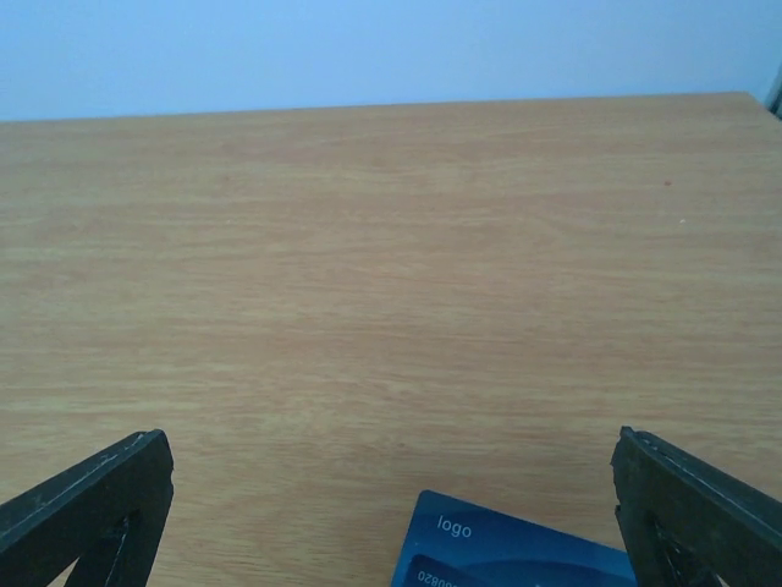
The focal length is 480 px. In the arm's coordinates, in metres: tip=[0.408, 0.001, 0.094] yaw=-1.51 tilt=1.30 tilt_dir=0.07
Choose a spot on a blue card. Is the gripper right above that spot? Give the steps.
Blue card: pixel (460, 543)
Where the gripper would land: below the picture
Error right in the picture: about 0.018 m
Error up in the picture: about 0.015 m
Picture right, in the arm's axes = (cos(yaw), sin(yaw)) = (cos(-1.51), sin(-1.51)) = (0.061, -0.998)
Picture up, in the arm's axes = (-sin(yaw), cos(yaw)) = (0.998, 0.061)
Move = error right * picture right + error up * picture up = 0.018 * (0.061, -0.998) + 0.015 * (0.998, 0.061) = (0.016, -0.017) m
New position = tip + move = (0.408, 0.001) + (0.016, -0.017) = (0.424, -0.016) m
Distance to move = sqrt(0.016^2 + (-0.017)^2) = 0.023 m
Lined up (within 0.02 m)? 0.023 >= 0.02, so no
